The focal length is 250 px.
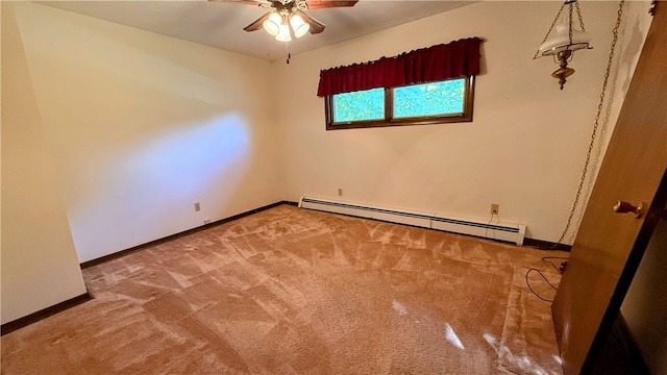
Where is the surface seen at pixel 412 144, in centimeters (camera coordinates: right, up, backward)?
(95, 52, -305)

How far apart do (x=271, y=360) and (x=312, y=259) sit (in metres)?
1.10

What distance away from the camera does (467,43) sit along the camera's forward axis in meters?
2.48

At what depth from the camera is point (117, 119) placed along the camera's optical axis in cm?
259

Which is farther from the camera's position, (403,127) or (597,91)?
(403,127)

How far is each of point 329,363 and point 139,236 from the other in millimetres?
2657

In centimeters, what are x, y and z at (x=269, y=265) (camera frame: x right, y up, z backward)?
(-60, -72, -235)

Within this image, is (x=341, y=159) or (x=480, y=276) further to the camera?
(x=341, y=159)

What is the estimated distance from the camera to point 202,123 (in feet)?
10.8

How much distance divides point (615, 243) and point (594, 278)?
8.2 inches

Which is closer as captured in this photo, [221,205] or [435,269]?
[435,269]

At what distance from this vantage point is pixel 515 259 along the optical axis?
7.38 feet

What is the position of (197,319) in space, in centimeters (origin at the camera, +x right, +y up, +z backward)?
(-91, -88, -169)

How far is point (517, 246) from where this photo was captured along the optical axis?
2.50m

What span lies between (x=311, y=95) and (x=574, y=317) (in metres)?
3.58

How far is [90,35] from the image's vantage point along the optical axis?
236cm

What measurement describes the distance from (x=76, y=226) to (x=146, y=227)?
0.58 meters

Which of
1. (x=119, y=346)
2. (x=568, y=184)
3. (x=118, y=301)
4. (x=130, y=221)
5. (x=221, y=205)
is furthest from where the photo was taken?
(x=221, y=205)

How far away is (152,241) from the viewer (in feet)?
9.66

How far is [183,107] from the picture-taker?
309 cm

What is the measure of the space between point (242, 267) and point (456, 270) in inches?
74.7

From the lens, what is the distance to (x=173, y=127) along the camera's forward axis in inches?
119

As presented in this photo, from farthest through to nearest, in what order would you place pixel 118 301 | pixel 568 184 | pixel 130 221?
pixel 130 221
pixel 568 184
pixel 118 301
